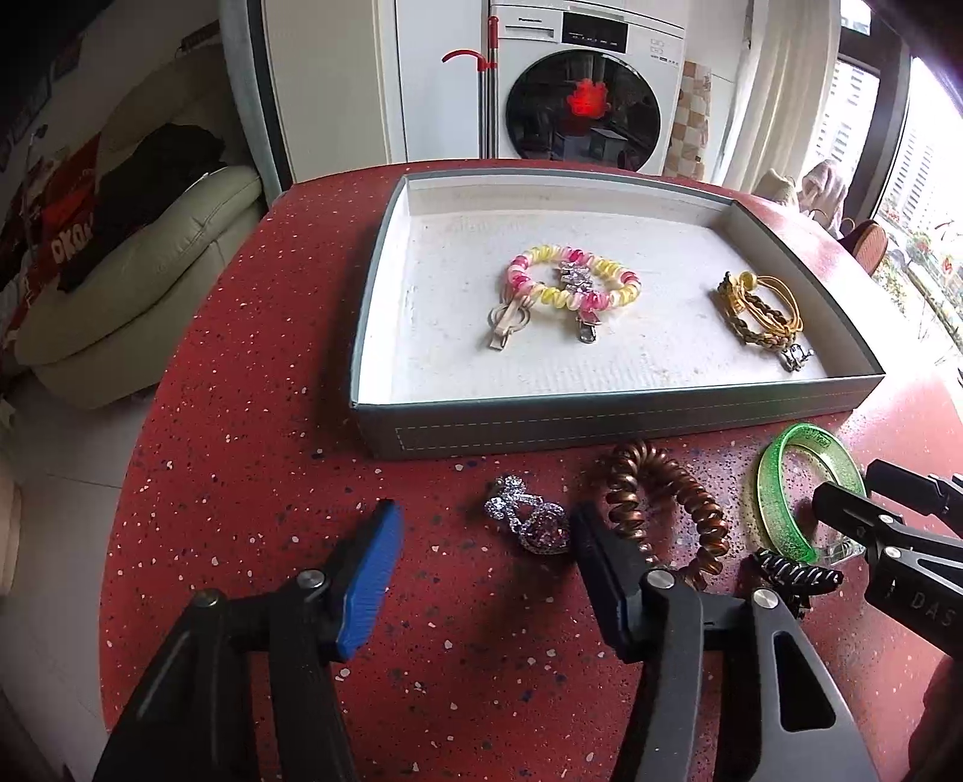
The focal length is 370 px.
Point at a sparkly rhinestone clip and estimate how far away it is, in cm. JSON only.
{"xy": [530, 520], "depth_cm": 12.5}
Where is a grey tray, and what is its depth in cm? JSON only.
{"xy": [601, 420], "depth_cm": 12.6}
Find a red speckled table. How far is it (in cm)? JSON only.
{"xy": [241, 420], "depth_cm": 15.3}
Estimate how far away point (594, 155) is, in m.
0.950
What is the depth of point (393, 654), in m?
0.100
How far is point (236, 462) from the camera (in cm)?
14.0
